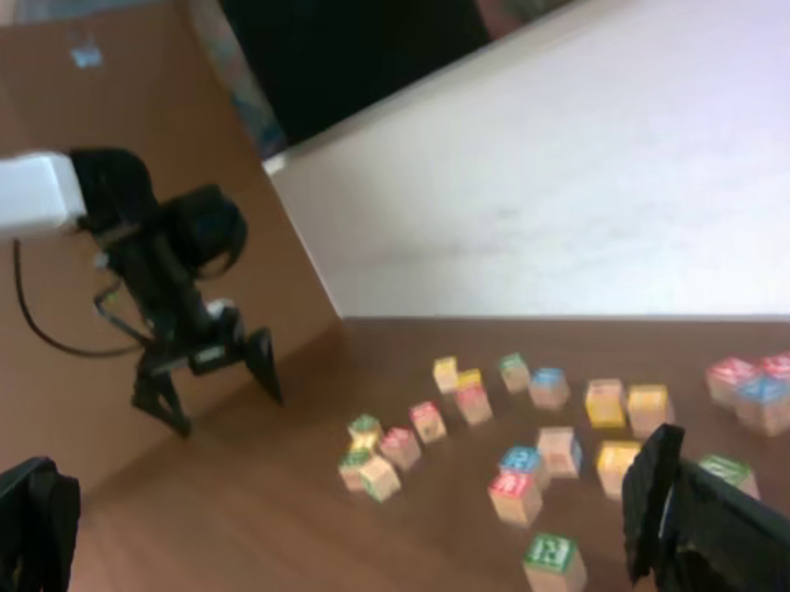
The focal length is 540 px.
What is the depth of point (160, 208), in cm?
47.1
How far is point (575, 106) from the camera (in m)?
0.627
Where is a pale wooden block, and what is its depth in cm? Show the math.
Pixel: (553, 566)
Edge pixels: (524, 562), (583, 562)
Span in the image = 583 − 524 = 59 px
Physical span ≈ 4.2 cm
Distance = focal length × physical span / span in the image = 540 × 4.2 / 59 = 38.4 cm
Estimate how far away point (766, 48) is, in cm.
47.9
